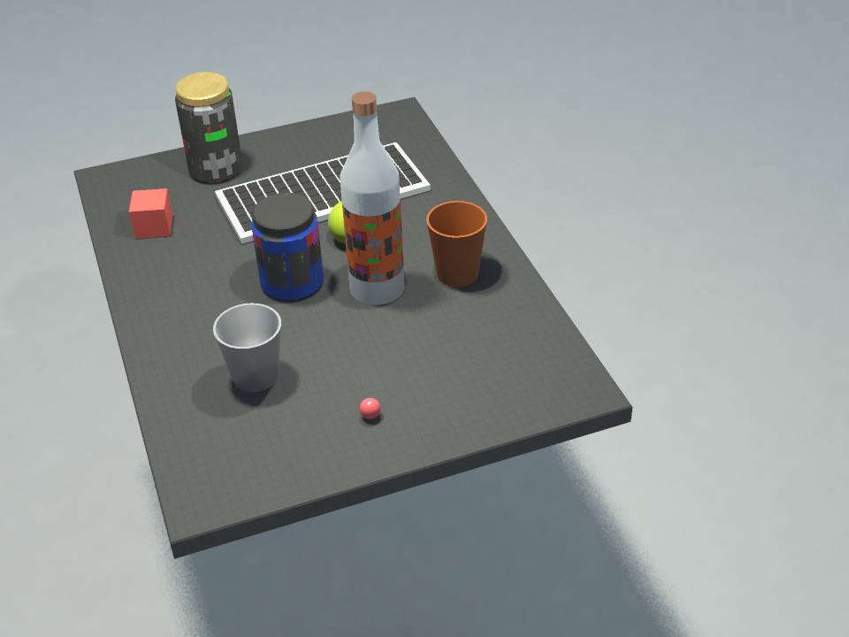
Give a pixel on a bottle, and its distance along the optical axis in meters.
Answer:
(371,211), 1.521 meters

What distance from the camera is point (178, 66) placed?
371.6cm

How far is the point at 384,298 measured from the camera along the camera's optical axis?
5.316ft

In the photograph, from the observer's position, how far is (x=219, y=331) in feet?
4.870

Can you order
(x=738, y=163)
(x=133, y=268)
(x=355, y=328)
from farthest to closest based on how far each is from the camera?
(x=738, y=163)
(x=133, y=268)
(x=355, y=328)

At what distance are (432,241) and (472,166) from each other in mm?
1687

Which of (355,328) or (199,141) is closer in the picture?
(355,328)

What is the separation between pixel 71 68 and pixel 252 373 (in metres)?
2.563

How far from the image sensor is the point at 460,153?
3.312 m

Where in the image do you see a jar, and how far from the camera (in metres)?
(208,126), 1.780 metres

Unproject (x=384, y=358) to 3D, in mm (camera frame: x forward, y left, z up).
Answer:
(1545, 52, -52)

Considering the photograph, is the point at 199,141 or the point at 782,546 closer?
the point at 199,141

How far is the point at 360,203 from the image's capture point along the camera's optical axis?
4.969 ft

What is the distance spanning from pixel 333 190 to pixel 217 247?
0.200 m

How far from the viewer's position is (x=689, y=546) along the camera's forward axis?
2285 millimetres

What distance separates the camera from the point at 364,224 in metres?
1.535

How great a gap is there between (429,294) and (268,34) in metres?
2.443

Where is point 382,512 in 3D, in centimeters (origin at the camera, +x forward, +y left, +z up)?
(236.7, 8.3, -38.5)

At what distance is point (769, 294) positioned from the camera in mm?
2829
